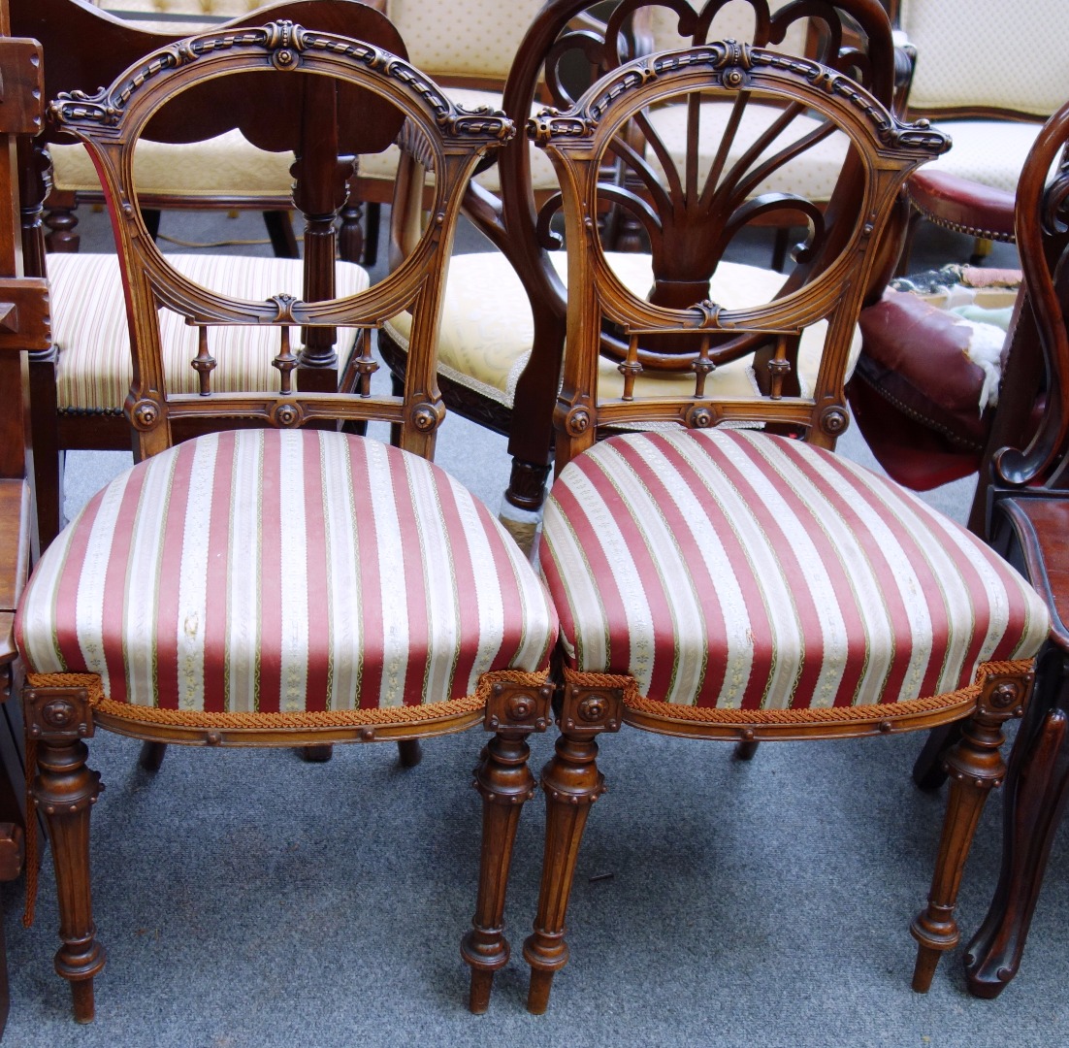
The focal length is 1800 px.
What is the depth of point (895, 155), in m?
1.762
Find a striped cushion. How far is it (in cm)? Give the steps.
Pixel: (285, 579)
Endpoints: (29, 584), (542, 588)
Size in the image = √((542 - 29)² + (588 - 584)²) = 513 px
Physical size ≈ 43.2 cm
Distance = focal length × physical size / size in the image = 1800 × 43.2 / 513 = 151.6 cm
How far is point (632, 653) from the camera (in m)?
1.540
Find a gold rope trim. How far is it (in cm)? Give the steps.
Pixel: (296, 716)
Endpoints: (31, 687), (544, 682)
Size in the image = √((544 - 31)² + (687 - 682)²) = 513 px
Physical size ≈ 43.0 cm
Distance = focal length × physical size / size in the image = 1800 × 43.0 / 513 = 150.9 cm
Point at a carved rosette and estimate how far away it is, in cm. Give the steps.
Pixel: (58, 713)
Endpoints: (23, 708), (92, 719)
Size in the image = √((92 - 23)² + (719 - 708)²) = 70 px
Physical size ≈ 5.7 cm
Distance = focal length × physical size / size in the image = 1800 × 5.7 / 70 = 146.6 cm
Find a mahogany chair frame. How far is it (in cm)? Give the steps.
Pixel: (285, 410)
Endpoints: (91, 1017), (285, 21)
Size in the image = √((285 - 91)² + (1017 - 21)²) = 1015 px
Physical size ≈ 92.6 cm
Distance = focal length × physical size / size in the image = 1800 × 92.6 / 1015 = 164.2 cm
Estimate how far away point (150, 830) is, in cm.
189.1
